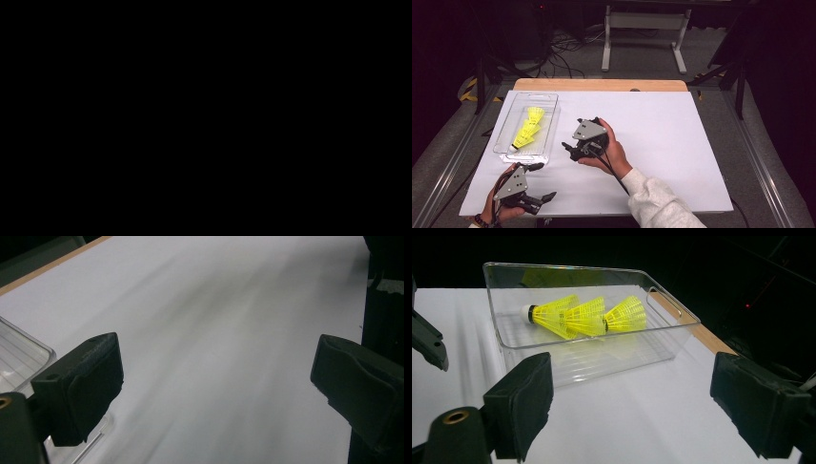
Input: Which one is less deep in the scene, the spot at (681, 326) or the spot at (549, 345)?
Output: The spot at (549, 345).
Input: how far apart the spot at (489, 349) and the spot at (549, 345)
[centimetres]
Output: 12.4 cm.
Input: I need to know if the spot at (743, 261) is closer than 70 cm to the camera.
Output: No.
Input: Which is the more faraway one, the spot at (512, 337) or the spot at (592, 406)?
Output: The spot at (512, 337).
Input: How far apart, point to point, are the spot at (743, 261) and the spot at (681, 326) (centimetres)?
Output: 121.6 cm.
